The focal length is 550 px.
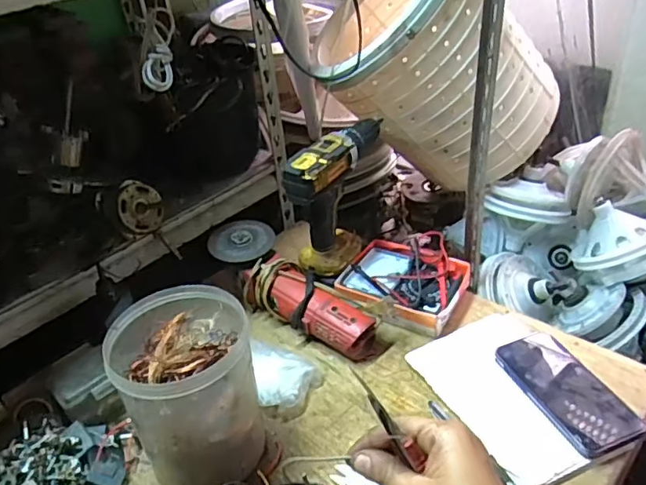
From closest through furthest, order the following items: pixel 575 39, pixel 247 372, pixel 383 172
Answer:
1. pixel 247 372
2. pixel 575 39
3. pixel 383 172

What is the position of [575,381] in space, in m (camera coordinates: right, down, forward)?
(0.285, 0.157, 0.622)

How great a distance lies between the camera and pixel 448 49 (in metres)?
0.77

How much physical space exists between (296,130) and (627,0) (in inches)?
26.75

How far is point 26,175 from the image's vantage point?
2.539 ft

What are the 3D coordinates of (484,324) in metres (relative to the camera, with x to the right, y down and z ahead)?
(0.214, 0.108, 0.726)

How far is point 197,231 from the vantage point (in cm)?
89.4

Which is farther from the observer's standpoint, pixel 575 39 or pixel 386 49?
pixel 575 39

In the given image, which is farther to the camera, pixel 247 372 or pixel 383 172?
pixel 383 172

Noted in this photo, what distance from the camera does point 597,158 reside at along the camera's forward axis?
858 mm

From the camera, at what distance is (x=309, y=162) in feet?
2.33

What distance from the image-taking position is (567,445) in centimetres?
56.8

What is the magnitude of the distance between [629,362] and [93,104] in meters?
0.82

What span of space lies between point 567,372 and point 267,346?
37.0 cm

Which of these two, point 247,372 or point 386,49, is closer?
point 247,372

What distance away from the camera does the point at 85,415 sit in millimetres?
647

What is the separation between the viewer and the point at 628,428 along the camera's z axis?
573 millimetres

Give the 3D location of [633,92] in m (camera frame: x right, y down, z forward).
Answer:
(0.576, -0.278, 1.021)

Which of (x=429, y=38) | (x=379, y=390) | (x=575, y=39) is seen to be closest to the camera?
(x=379, y=390)

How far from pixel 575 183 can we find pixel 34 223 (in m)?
0.84

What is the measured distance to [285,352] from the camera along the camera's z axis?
712mm

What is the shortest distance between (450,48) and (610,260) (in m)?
0.40

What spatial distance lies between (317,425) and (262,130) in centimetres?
57.5
